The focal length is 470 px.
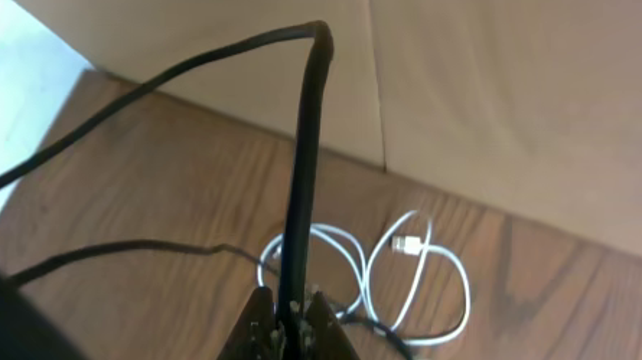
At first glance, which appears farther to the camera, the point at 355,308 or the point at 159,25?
the point at 355,308

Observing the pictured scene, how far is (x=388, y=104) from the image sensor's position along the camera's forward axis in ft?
1.117

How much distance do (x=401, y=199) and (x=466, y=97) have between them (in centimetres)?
20.1

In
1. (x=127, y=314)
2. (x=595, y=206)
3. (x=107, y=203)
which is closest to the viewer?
(x=595, y=206)

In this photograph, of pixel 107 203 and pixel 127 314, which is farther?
pixel 107 203

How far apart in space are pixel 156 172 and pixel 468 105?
14.35 inches

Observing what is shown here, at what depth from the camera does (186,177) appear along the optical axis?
518 mm

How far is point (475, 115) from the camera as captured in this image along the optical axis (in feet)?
0.995

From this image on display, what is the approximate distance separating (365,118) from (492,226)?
0.561 feet

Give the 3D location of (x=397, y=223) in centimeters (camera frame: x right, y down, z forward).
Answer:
(7.3, 4.3, 46.8)

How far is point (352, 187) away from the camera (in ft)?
1.590

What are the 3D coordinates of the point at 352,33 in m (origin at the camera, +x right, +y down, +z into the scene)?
(0.018, -0.083, 0.267)

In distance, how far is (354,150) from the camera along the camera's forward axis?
471 millimetres

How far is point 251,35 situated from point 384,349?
11.76 inches

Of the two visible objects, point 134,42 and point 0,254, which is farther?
point 0,254

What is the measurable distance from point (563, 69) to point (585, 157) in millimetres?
94

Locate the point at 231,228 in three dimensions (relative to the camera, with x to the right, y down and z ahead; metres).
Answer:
(-0.095, 0.051, 0.491)

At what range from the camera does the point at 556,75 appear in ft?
0.771

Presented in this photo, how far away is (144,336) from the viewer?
470mm

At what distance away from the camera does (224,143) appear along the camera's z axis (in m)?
0.523

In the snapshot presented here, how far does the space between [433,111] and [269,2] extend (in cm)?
13.1

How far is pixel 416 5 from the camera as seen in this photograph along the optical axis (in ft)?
0.734

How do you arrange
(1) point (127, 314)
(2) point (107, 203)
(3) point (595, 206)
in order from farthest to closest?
(2) point (107, 203), (1) point (127, 314), (3) point (595, 206)
